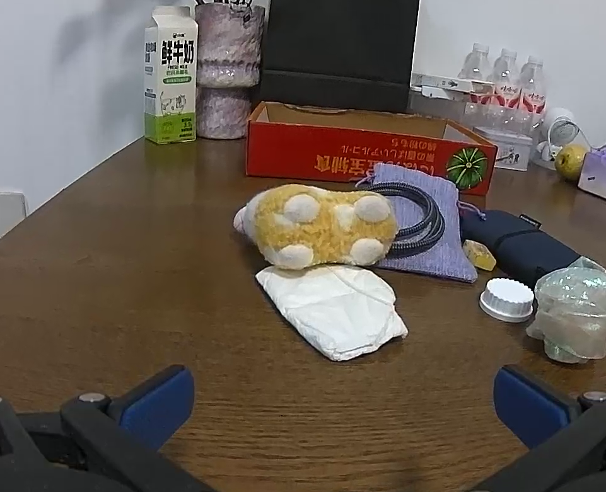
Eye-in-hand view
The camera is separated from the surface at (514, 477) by 6.3 cm.
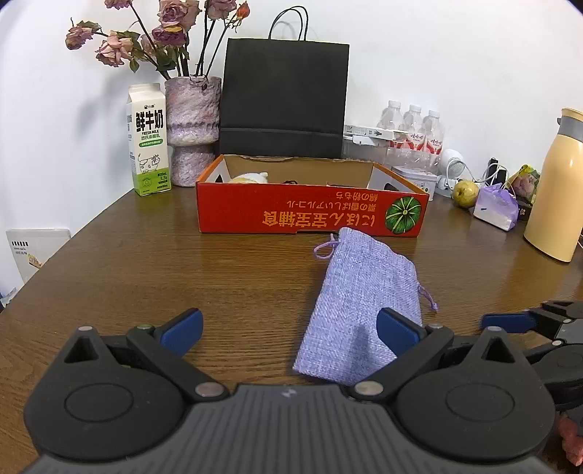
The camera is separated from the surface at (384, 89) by 59.1 cm.
